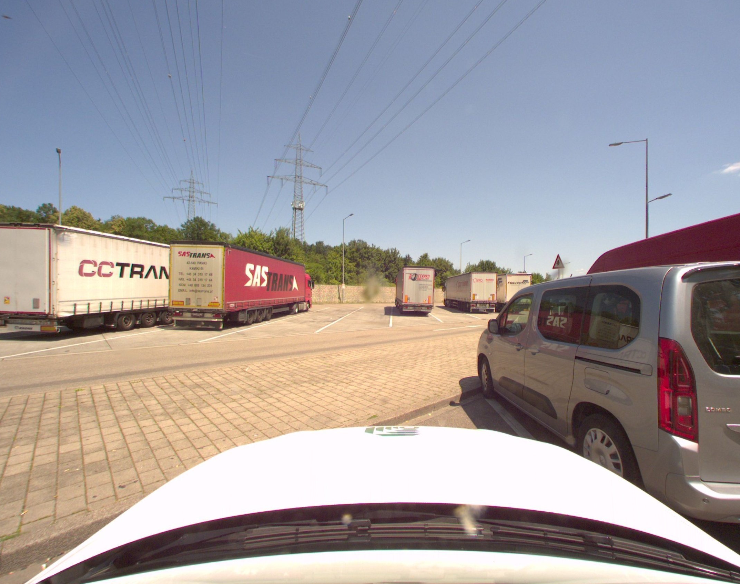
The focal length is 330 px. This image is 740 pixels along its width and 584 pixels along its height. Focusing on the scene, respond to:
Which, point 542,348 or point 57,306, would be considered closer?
point 542,348

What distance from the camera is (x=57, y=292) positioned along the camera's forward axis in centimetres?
1215

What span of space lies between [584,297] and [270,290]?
65.0ft

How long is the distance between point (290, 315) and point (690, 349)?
80.0 feet

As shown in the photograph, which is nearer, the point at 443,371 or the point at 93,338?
the point at 443,371

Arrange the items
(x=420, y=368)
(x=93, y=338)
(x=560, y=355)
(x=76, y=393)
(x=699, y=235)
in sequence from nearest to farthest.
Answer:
1. (x=560, y=355)
2. (x=699, y=235)
3. (x=76, y=393)
4. (x=420, y=368)
5. (x=93, y=338)

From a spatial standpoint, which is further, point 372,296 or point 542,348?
point 372,296

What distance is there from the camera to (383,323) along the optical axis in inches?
814

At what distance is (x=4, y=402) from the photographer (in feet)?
15.4

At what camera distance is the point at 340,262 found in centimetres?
5238

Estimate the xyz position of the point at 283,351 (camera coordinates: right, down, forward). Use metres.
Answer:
(-2.46, 1.69, 9.67)

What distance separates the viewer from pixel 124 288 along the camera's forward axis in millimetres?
14976

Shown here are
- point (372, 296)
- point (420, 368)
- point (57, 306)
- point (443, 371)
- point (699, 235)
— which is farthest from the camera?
point (372, 296)

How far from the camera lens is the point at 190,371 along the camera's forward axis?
6417mm

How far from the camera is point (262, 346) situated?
436 inches

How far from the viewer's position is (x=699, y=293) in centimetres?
200

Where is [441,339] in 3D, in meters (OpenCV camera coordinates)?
(2.41, 1.59, 11.14)

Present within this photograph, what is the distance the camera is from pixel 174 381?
19.1 ft

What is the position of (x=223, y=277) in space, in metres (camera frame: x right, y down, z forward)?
(-6.53, -0.62, 15.35)

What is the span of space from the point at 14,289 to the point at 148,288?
15.1 feet

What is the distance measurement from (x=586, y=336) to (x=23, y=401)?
23.1 ft

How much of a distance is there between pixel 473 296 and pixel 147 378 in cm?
2911

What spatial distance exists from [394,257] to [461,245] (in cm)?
1594
